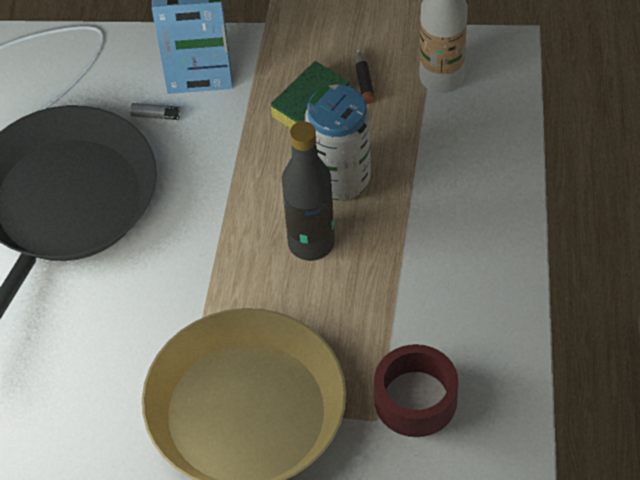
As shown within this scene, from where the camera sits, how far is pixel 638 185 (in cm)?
317.4

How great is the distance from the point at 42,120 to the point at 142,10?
4.110 ft

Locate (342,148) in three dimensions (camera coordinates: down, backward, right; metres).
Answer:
(-0.113, -2.096, 0.028)

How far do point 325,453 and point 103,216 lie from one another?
1.458 feet

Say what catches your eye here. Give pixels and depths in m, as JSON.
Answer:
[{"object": "marker", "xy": [364, 79], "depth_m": 2.281}, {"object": "box", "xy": [193, 45], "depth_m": 2.222}]

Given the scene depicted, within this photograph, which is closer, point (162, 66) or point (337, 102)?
point (337, 102)

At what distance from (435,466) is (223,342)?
302mm

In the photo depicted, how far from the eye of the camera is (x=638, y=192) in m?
3.166

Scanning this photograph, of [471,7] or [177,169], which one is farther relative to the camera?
[471,7]

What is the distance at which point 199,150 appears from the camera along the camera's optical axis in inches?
88.53

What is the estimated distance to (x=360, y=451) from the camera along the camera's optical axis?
1998 mm

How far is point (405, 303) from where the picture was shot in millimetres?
2107

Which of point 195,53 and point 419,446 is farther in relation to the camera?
point 195,53

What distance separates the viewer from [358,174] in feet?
7.071

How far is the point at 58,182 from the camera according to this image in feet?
7.294

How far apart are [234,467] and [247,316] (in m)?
0.188

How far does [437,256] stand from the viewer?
7.032ft

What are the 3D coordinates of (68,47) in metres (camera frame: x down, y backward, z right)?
(-0.266, -2.354, -0.348)
